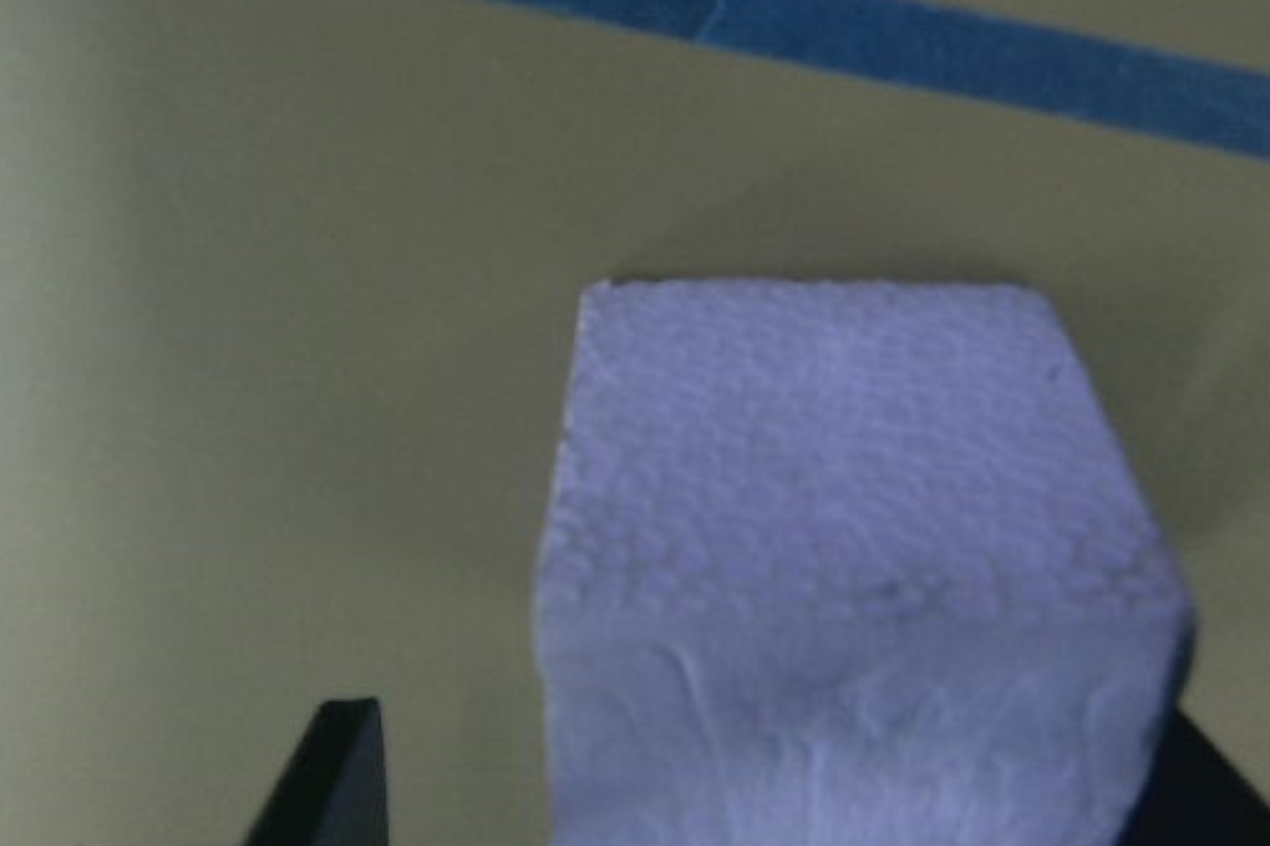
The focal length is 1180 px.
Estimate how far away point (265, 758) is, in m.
0.200
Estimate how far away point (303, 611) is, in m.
0.184
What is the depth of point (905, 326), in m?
0.142
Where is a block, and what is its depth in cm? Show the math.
Pixel: (839, 547)
Edge pixels: (537, 591), (1187, 591)
Size in the image = 1187 − 537 = 650 px
True size ≈ 5.8 cm
Distance from the camera = focal length × true size / size in the image = 1180 × 5.8 / 650 = 10.5 cm
